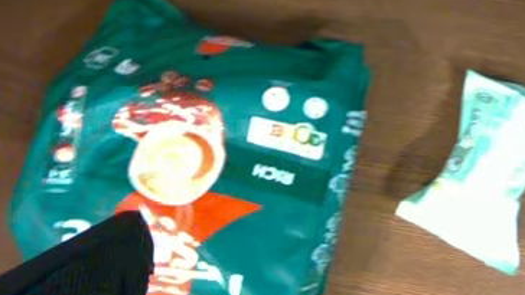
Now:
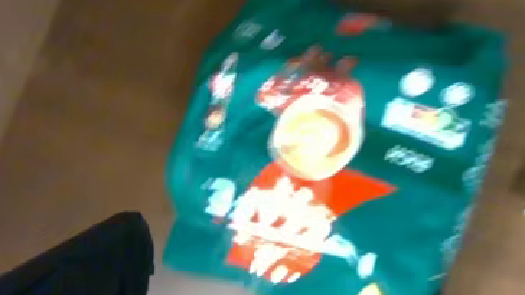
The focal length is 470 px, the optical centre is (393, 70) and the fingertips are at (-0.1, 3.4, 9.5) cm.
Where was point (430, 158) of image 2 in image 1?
[291, 173]
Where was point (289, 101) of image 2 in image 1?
[147, 128]
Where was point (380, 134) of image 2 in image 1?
[240, 154]
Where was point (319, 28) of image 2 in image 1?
[175, 52]
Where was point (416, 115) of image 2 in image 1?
[275, 132]
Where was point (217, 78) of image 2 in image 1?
[64, 111]
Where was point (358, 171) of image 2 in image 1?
[221, 193]
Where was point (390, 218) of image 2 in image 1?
[257, 235]
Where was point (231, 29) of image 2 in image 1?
[80, 58]
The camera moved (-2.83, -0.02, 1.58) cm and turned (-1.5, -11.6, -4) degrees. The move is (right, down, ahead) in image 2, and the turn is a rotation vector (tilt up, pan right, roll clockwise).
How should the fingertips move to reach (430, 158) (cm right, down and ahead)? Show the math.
Same point in image 1: (291, 173)
Lens distortion: small
With the camera's turn undone = (291, 173) rotated by (1.5, 11.6, 4) degrees = (382, 154)
Parallax in x = 382 - 430 = -48 px
Pixels from centre = 382 - 393 = -11 px
Depth = (focal length * move right - pixels from centre * move ahead) / parallax = (470 * (-2.83) - (-11) * 1.58) / (-48) = (-1330.1 - (-17.38)) / (-48) = -1312.72 / (-48) = 27.3 cm
Right of the camera = (x - centre x) * depth / focal length = (430 - 393) * 27.3 / 470 = 2.1 cm
Down from the camera = (y - centre y) * depth / focal length = (158 - 70) * 27.3 / 470 = 5.1 cm
Offset = (right, down, depth) - fingertips = (2.1, 5.1, 27.3) - (-0.1, 3.4, 9.5) = (2.2, 1.7, 17.8) cm
Would the fingertips close on that exact spot? no
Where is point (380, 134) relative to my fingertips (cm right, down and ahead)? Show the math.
Same point in image 1: (240, 154)
Lens distortion: small
With the camera's turn undone = (240, 154) rotated by (1.5, 11.6, 4) degrees = (336, 131)
Parallax in x = 336 - 380 = -44 px
Pixels from centre = 336 - 393 = -57 px
Depth = (focal length * move right - pixels from centre * move ahead) / parallax = (470 * (-2.83) - (-57) * 1.58) / (-44) = (-1330.1 - (-90.06)) / (-44) = -1240.04 / (-44) = 28.2 cm
Right of the camera = (x - centre x) * depth / focal length = (380 - 393) * 28.2 / 470 = -0.8 cm
Down from the camera = (y - centre y) * depth / focal length = (134 - 70) * 28.2 / 470 = 3.8 cm
Offset = (right, down, depth) - fingertips = (-0.8, 3.8, 28.2) - (-0.1, 3.4, 9.5) = (-0.7, 0.4, 18.7) cm
Would the fingertips close on that exact spot? no
